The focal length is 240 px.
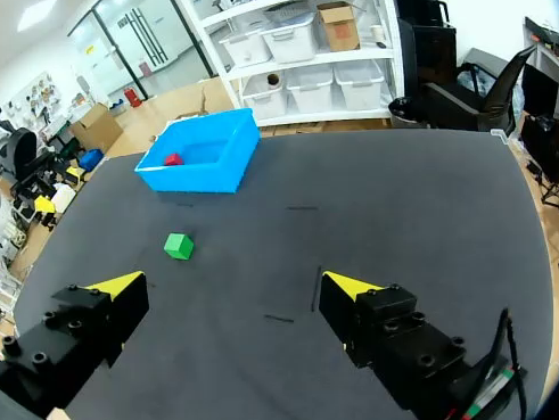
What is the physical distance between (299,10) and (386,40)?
559 mm

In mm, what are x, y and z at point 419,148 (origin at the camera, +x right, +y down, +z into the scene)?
(243, -98, 353)

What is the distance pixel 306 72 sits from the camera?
4.619ft

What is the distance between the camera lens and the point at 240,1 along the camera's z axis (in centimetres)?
99.4

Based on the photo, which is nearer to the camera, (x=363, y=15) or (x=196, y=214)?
(x=196, y=214)

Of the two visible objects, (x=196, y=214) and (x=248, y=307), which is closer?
(x=248, y=307)

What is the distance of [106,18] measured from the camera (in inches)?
88.25

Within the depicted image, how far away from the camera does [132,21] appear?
236.9 centimetres

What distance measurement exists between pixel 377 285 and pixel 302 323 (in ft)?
0.31

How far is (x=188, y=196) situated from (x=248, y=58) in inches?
49.35

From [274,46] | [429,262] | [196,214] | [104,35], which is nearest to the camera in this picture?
[429,262]

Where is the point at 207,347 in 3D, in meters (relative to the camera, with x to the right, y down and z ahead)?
(-0.081, 0.173, 0.254)

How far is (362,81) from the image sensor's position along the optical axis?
4.075 ft

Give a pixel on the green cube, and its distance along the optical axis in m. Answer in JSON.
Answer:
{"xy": [179, 246], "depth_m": 0.331}

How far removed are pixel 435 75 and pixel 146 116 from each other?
3412mm

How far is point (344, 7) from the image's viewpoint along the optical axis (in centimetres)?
87.4

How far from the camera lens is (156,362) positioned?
24.7cm

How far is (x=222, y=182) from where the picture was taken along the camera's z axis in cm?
38.9
